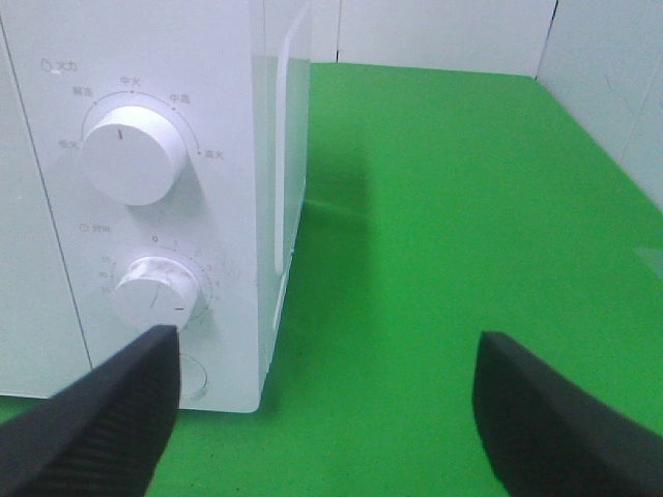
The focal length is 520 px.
<question>Quick one: depth of pixel (x=191, y=476)?</question>
<answer>0.287 m.</answer>
<question>Find the distance between pixel (x=94, y=476) and the camera.</question>
<answer>0.074 m.</answer>
<question>Estimate depth: pixel (x=198, y=472).</question>
<answer>0.289 m.</answer>
